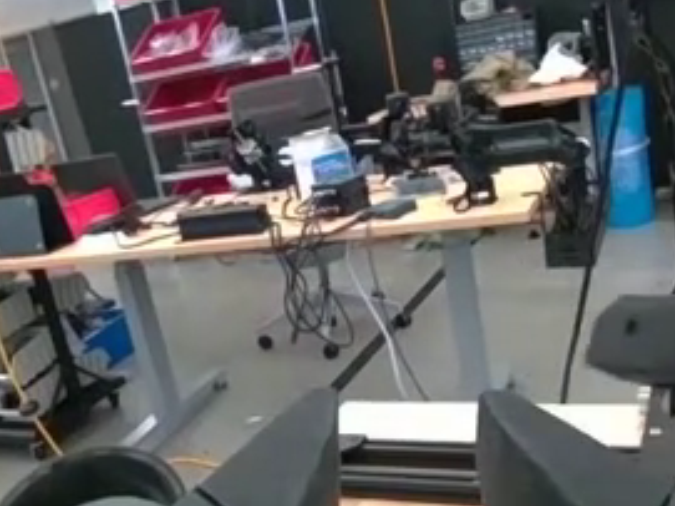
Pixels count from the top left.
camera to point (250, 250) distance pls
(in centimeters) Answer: Depth: 226.7 centimeters.
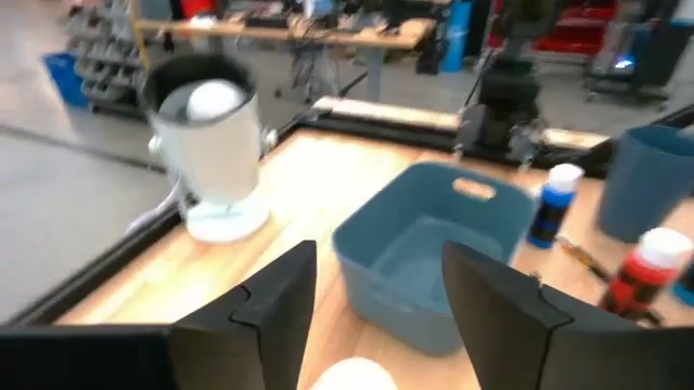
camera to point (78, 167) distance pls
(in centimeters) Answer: Depth: 228.4 centimeters.
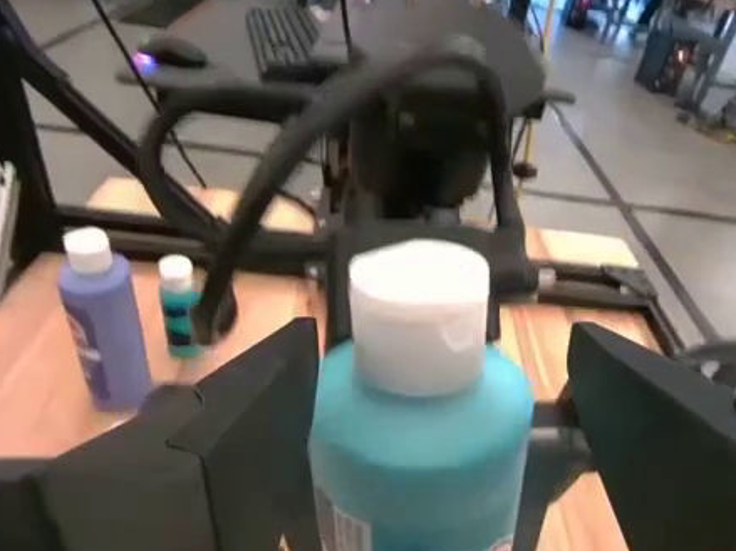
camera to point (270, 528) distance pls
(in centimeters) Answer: Depth: 8.2 centimeters.
